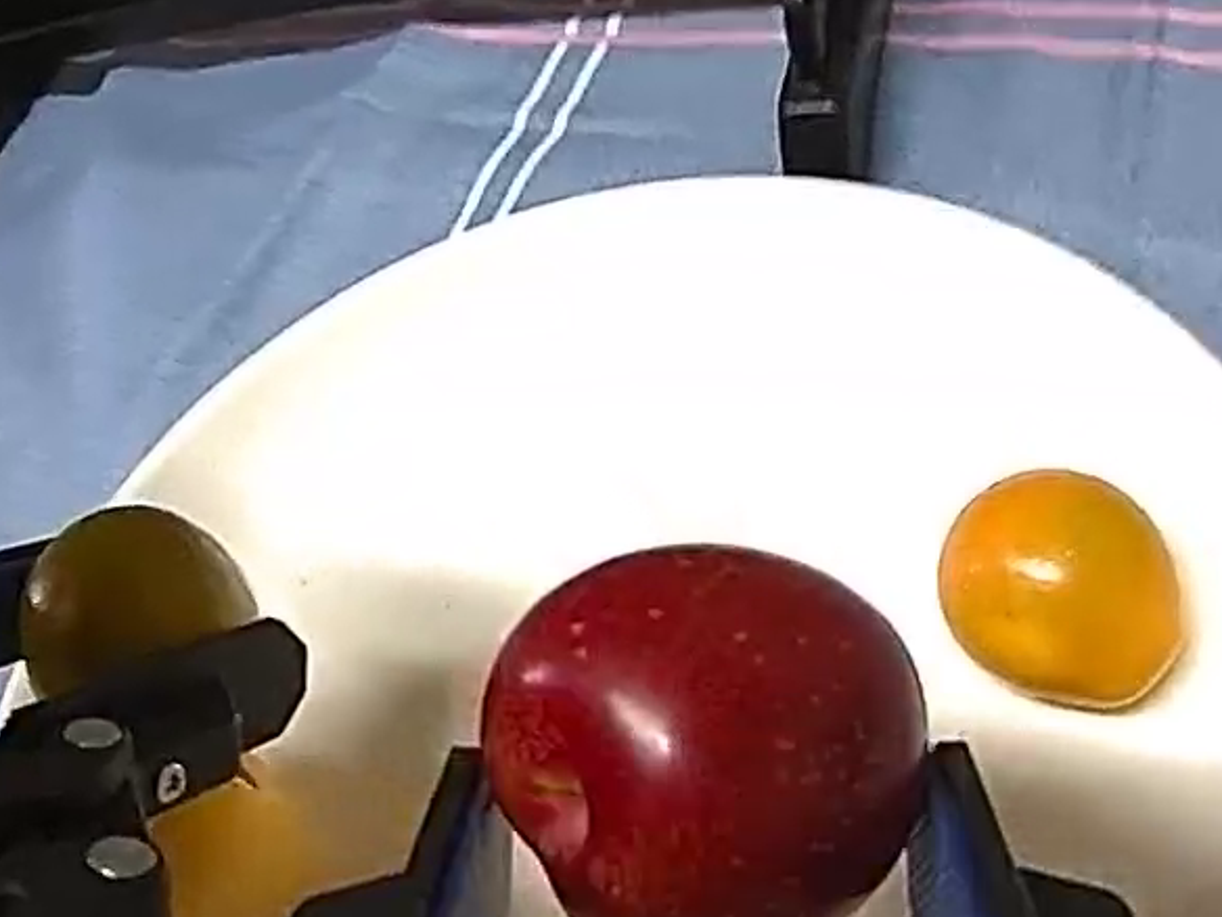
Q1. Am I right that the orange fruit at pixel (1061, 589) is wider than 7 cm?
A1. No.

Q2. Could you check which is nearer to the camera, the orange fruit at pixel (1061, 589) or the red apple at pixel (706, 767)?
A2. Should be the red apple.

